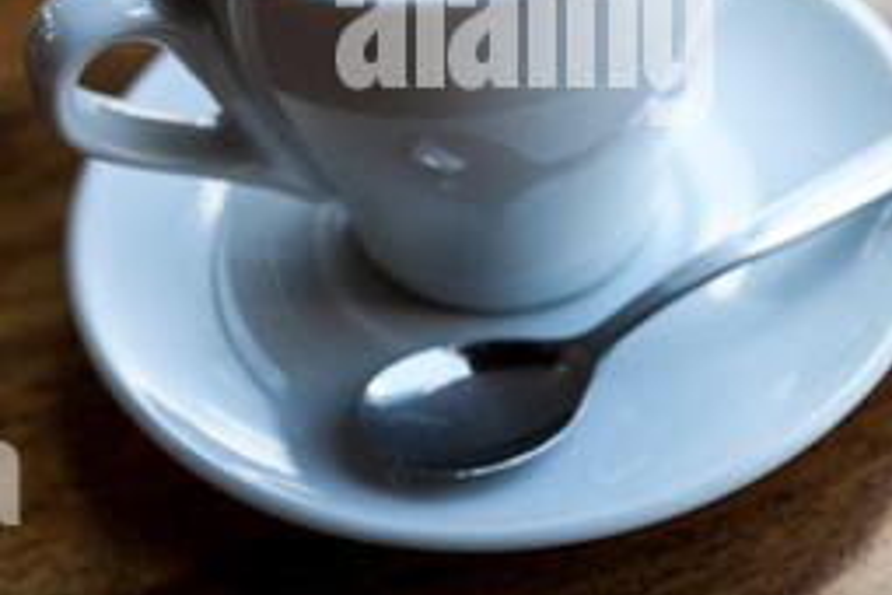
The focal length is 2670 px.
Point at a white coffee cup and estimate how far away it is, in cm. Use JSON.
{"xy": [400, 145], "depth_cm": 40.4}
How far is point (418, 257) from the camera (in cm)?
43.2
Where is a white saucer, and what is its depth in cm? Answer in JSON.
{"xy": [659, 407], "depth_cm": 40.5}
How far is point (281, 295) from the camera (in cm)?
44.0
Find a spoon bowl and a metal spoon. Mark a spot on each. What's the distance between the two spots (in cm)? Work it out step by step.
Spoon bowl: pixel (473, 404), depth: about 40.6 cm
Metal spoon: pixel (554, 376), depth: about 41.1 cm
Gap across the image: about 1.3 cm
Depth gap = 41.1 - 40.6 = 0.5 cm
Total distance = sqrt(gap across the image^2 + depth gap^2) = sqrt(1.3^2 + 0.5^2) = 1.4 cm
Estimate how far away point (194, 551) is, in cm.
40.2
